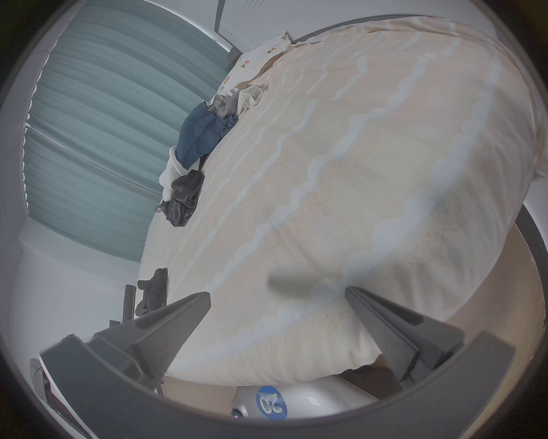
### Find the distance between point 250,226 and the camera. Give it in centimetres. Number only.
16.4

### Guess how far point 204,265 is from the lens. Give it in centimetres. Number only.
20.8

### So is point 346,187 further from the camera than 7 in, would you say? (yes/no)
no

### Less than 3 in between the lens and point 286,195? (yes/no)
no

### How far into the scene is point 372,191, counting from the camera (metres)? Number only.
0.088

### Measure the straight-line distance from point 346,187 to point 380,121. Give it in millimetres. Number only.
69

